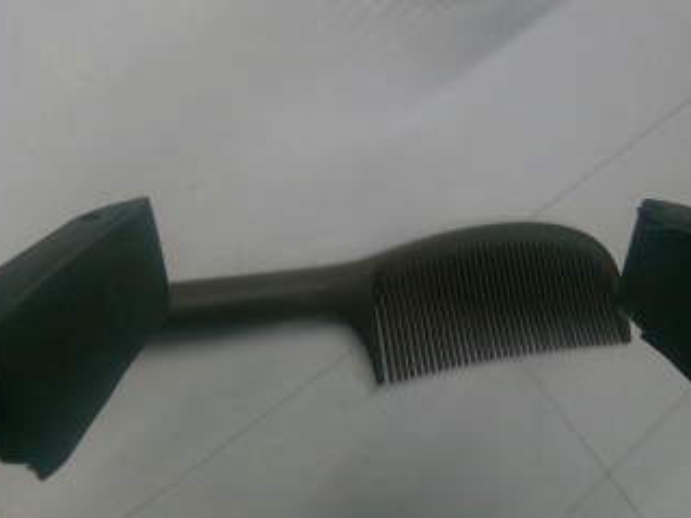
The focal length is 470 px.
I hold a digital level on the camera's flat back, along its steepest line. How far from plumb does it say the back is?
Around 76°

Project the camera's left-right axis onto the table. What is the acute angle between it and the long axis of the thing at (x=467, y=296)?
Around 9°

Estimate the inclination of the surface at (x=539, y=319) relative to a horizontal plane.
Around 12°

